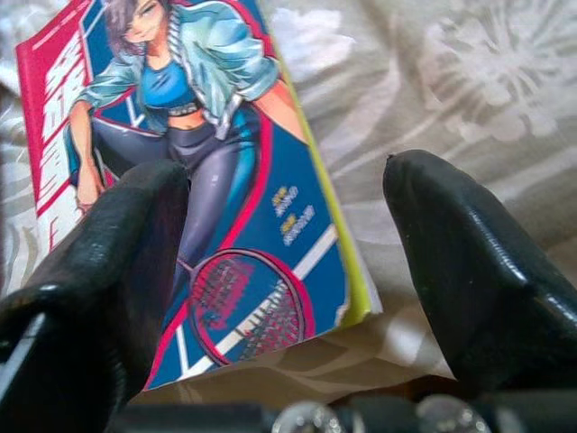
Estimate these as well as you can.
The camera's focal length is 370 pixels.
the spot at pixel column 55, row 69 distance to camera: 8.5 in
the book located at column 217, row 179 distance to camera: 5.8 in
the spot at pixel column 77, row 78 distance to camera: 8.0 in
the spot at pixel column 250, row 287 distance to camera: 5.3 in
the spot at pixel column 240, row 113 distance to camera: 5.9 in
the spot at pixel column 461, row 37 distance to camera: 5.2 in
